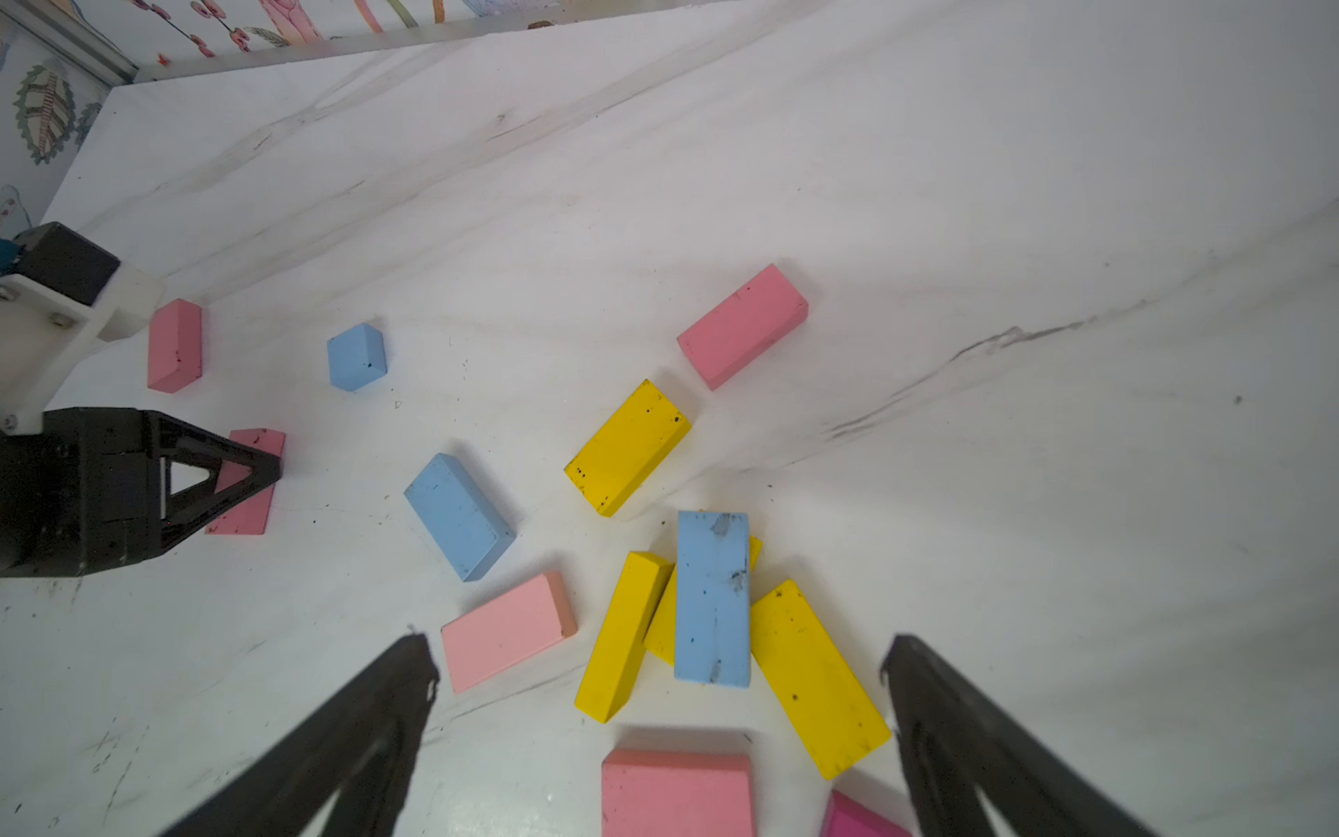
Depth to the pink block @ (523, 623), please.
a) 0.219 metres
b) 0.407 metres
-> a) 0.219 metres
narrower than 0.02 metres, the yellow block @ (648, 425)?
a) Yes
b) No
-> b) No
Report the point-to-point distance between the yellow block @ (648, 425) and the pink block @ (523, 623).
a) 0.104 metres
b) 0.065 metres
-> a) 0.104 metres
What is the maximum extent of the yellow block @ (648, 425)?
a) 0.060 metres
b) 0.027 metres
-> a) 0.060 metres
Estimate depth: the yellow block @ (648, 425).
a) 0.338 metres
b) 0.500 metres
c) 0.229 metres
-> c) 0.229 metres
